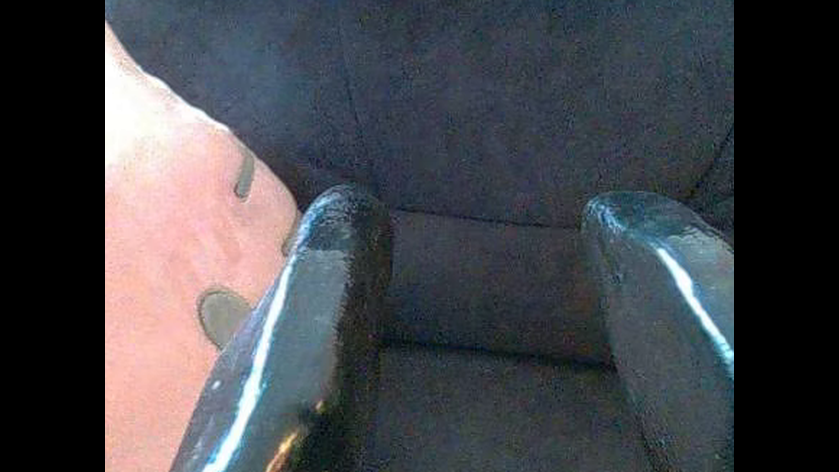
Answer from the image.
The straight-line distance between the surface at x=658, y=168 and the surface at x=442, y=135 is 15cm.
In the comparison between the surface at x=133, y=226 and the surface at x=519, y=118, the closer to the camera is the surface at x=133, y=226.
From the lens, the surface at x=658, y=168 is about 39cm away.
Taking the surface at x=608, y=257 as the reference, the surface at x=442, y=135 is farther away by 31cm.
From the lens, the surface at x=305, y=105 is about 41cm away.
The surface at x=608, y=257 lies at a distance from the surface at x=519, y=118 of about 31cm.
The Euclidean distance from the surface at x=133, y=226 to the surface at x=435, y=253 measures 24cm.
